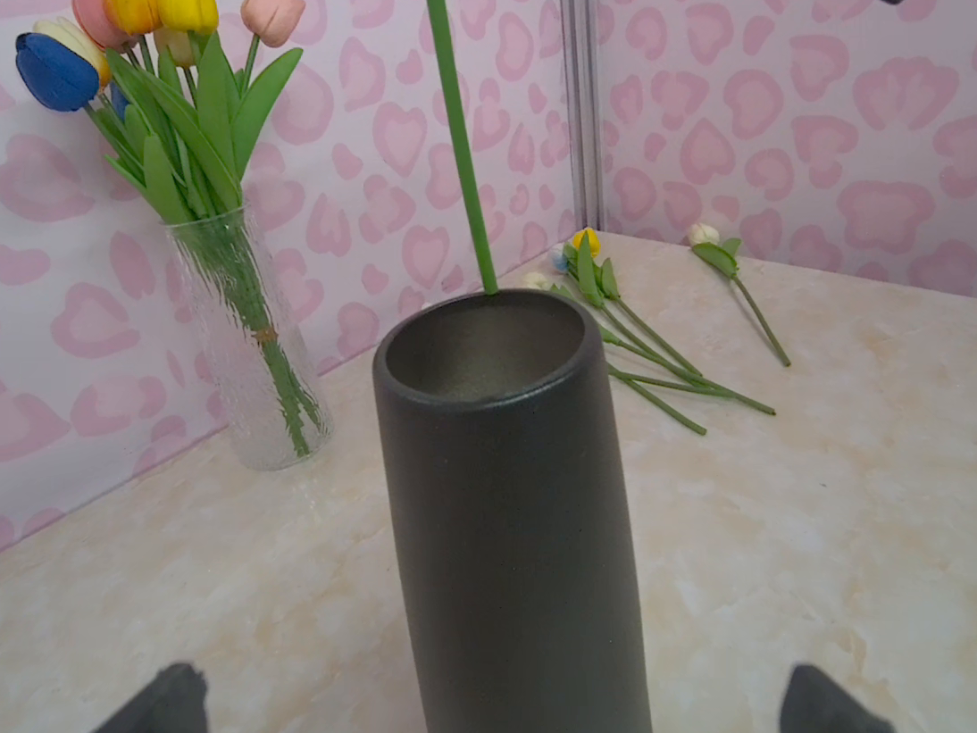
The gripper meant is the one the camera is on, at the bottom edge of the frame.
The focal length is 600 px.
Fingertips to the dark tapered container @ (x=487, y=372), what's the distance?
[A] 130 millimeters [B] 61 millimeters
A

